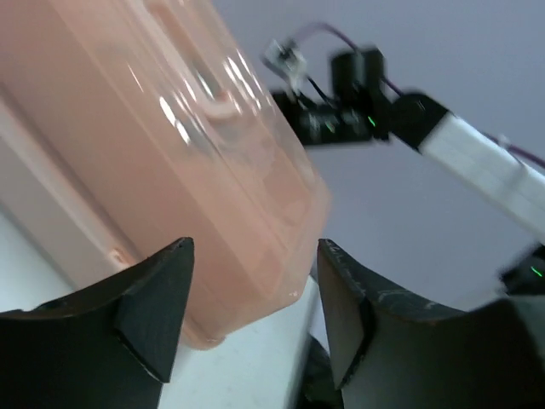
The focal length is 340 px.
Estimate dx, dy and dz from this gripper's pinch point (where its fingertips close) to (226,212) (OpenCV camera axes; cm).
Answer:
(-2.5, -1.3, 10.9)

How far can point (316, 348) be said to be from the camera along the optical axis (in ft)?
1.973

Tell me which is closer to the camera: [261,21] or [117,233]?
[117,233]

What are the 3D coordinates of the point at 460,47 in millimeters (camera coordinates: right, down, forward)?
(302, -249, 514)

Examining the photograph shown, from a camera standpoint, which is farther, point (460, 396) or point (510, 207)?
point (510, 207)

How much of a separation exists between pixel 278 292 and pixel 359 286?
0.192 meters

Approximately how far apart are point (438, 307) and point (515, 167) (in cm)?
37.9

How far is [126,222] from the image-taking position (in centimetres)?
25.7

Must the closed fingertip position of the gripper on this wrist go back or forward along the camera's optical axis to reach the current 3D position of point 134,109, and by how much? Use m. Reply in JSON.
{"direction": "forward", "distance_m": 0.078}

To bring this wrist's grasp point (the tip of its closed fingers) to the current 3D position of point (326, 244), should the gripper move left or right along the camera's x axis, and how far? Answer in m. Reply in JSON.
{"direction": "right", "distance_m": 0.030}

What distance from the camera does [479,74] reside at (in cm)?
52.3

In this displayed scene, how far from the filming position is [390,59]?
1.803 feet

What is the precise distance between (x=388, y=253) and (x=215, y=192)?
0.562 meters

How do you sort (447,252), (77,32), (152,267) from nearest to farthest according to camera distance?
(152,267), (77,32), (447,252)

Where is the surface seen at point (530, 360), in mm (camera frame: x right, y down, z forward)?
(27, 15, 33)

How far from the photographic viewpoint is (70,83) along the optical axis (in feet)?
0.735

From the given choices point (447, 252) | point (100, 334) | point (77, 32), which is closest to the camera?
point (100, 334)

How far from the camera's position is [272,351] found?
515mm

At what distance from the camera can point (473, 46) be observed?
0.508m

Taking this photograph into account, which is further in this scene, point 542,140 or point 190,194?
point 542,140

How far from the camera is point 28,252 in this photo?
30.7 centimetres

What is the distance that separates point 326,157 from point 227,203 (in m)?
0.433

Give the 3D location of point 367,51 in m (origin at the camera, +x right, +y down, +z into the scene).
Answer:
(0.127, -0.195, 0.415)

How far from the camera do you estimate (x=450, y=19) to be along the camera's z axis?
50.2 centimetres

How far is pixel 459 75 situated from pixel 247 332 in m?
0.523

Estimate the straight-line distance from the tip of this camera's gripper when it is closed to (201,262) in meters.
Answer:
0.123

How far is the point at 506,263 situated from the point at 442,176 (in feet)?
0.737
